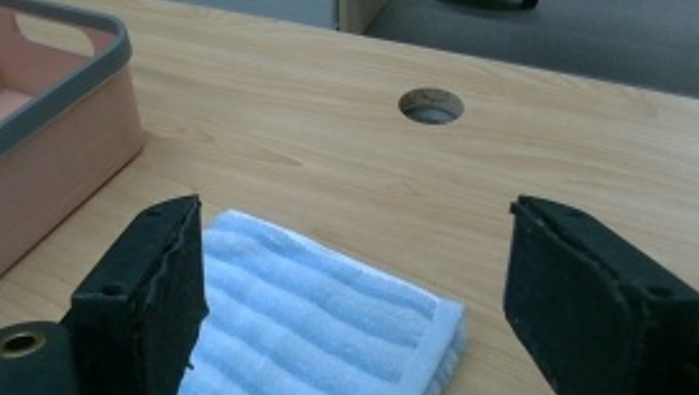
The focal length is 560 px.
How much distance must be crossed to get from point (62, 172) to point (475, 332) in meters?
0.254

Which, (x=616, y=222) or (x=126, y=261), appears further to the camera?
(x=616, y=222)

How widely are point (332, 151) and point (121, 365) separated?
13.03 inches

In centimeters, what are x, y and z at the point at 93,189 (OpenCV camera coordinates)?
(-17.0, -0.5, 35.4)

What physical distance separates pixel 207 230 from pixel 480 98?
0.799 feet

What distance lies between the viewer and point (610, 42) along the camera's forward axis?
5.438 ft

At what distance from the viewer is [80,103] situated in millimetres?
315

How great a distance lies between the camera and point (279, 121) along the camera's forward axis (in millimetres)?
420

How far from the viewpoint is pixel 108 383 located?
0.068 metres

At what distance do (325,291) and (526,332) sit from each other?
0.197m

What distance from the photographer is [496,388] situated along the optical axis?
10.51 inches

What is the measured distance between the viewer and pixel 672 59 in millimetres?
1581

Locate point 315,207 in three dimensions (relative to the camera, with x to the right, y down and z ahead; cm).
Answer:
(-2.3, 0.7, 35.4)

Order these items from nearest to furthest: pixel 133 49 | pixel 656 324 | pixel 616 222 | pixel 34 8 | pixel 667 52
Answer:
1. pixel 656 324
2. pixel 616 222
3. pixel 34 8
4. pixel 133 49
5. pixel 667 52

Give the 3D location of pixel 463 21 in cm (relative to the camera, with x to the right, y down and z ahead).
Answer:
(34.9, -54.7, 175.2)

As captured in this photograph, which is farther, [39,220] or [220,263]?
[39,220]

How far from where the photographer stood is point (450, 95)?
44.5cm

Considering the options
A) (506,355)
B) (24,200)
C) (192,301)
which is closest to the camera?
(192,301)

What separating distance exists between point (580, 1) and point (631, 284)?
2014 millimetres

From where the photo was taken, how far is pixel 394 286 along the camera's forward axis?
28.4cm

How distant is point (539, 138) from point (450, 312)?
186 millimetres

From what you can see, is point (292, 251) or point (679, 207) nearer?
point (292, 251)

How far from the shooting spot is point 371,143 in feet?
1.312
